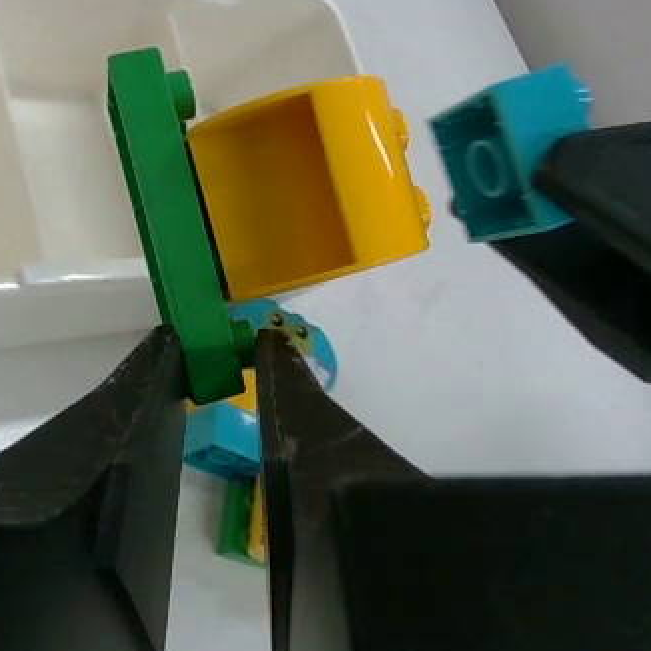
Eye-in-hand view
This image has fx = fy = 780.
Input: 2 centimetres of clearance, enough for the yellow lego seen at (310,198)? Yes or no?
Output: No
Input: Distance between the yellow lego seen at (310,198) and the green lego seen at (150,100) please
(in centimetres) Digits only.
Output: 3.4
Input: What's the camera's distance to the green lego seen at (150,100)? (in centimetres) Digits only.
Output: 13.8
